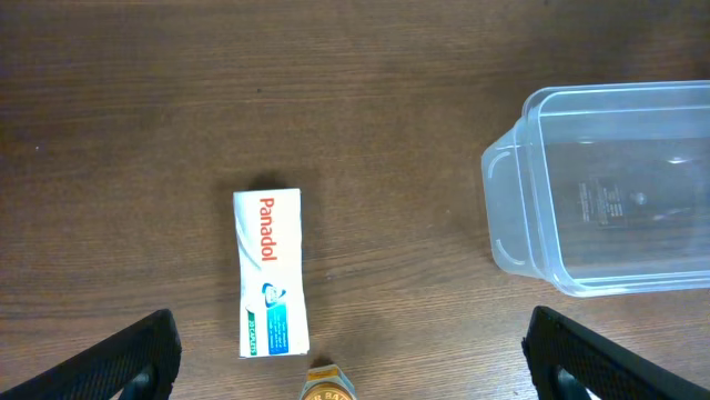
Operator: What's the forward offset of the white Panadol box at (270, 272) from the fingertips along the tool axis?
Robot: about 14.1 cm
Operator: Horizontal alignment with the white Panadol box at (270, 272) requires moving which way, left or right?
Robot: left
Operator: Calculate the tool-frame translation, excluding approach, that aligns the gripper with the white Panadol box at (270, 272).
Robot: 6.2 cm to the left; 9.0 cm down
